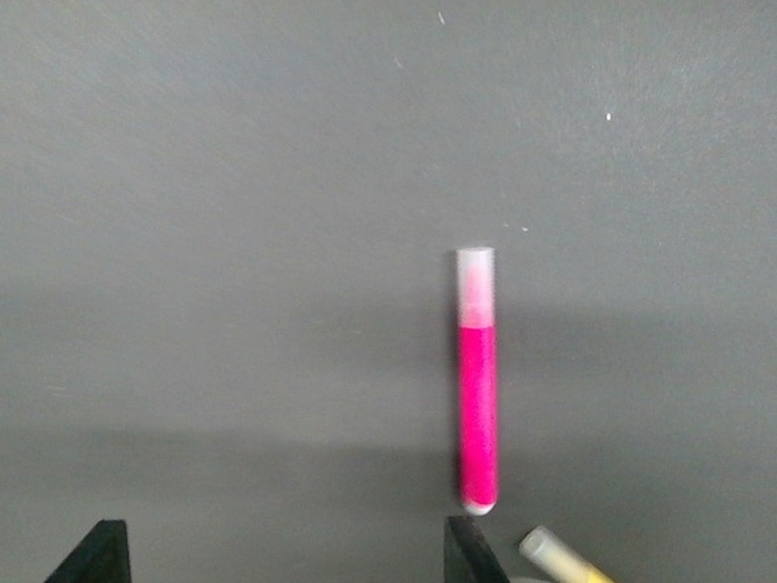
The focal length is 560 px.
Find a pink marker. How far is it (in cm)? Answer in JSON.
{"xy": [477, 261], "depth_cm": 25.5}
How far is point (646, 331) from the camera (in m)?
0.268
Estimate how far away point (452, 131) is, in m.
0.244
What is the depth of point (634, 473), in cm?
28.8
